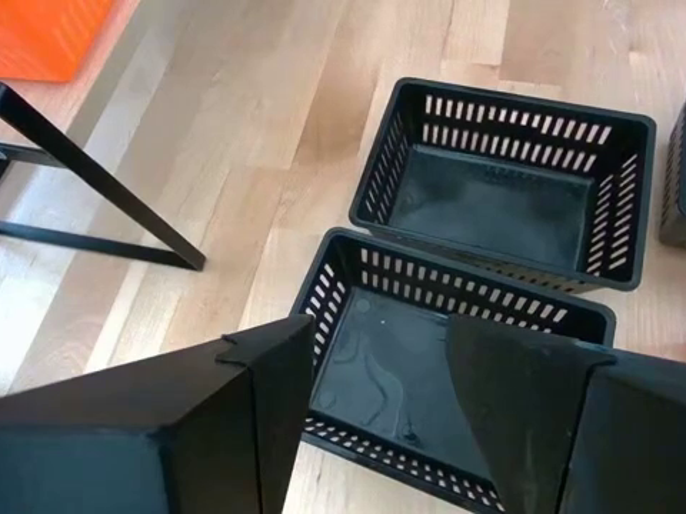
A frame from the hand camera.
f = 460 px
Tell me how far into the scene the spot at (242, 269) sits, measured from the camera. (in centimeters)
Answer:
32.8
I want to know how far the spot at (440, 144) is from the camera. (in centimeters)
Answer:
35.1
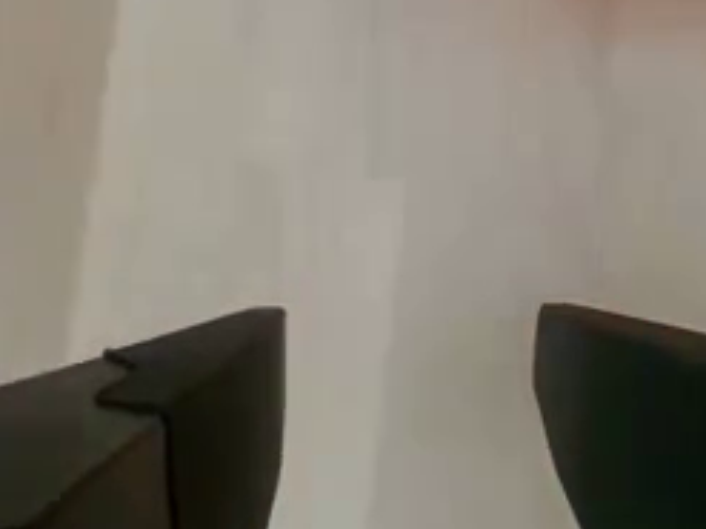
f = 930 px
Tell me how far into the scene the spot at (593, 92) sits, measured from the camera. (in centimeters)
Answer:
23.4
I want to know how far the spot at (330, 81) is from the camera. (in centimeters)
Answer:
25.2
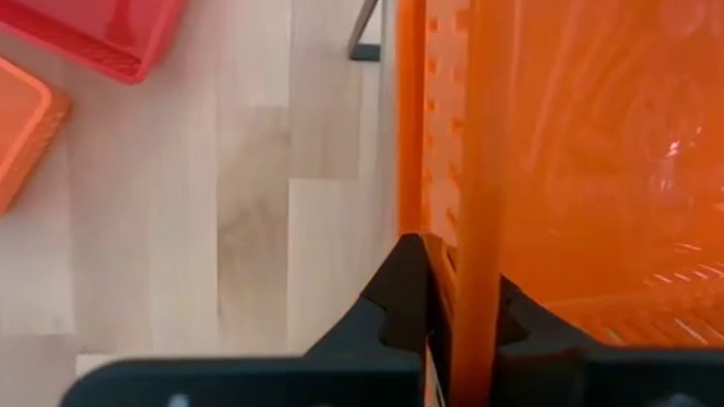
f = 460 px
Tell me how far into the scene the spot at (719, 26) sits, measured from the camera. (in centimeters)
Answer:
16.7
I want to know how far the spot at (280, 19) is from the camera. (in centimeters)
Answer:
30.4
